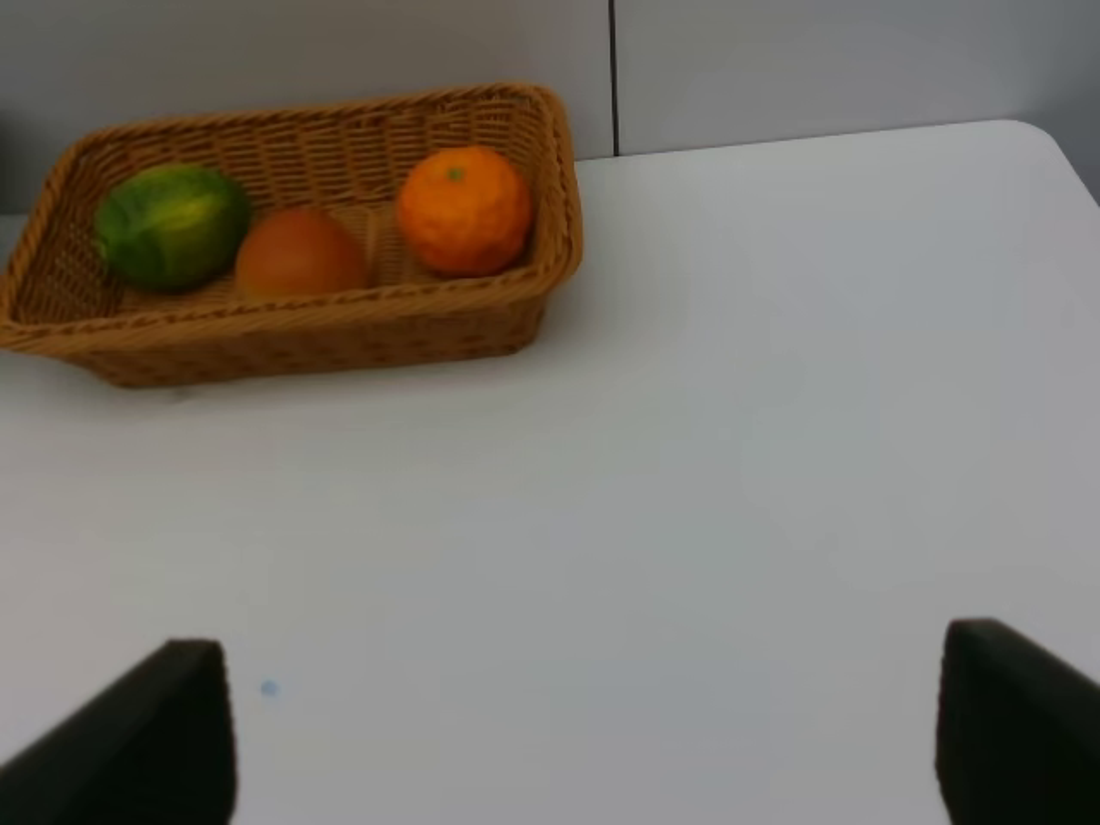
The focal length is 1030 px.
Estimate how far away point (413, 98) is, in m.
0.646
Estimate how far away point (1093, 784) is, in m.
0.094
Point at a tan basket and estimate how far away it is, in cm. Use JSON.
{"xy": [337, 158], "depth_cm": 65.8}
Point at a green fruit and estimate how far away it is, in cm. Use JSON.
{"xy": [169, 224], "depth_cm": 57.1}
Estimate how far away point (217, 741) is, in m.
0.123
